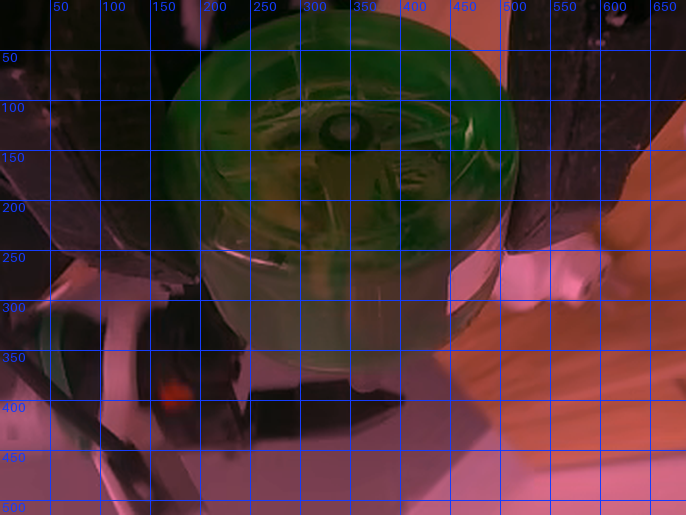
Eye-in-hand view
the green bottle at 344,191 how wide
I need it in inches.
1.6 in

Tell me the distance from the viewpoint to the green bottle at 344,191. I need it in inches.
3.6 in

